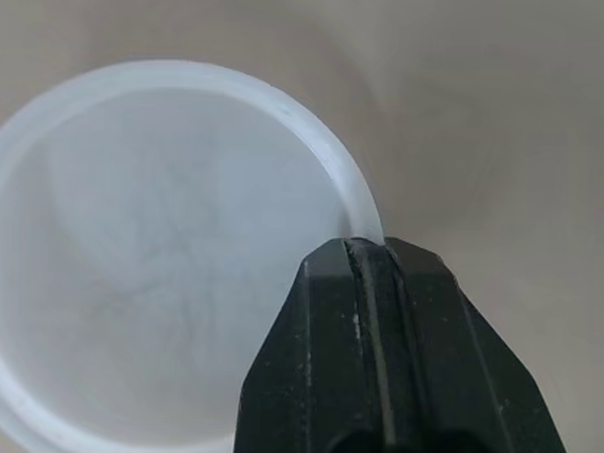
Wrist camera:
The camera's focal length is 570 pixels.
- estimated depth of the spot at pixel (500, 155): 10.4 cm
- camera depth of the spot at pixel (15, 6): 10.2 cm
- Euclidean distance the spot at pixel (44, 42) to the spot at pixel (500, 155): 8.7 cm
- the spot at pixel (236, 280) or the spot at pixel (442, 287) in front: the spot at pixel (442, 287)
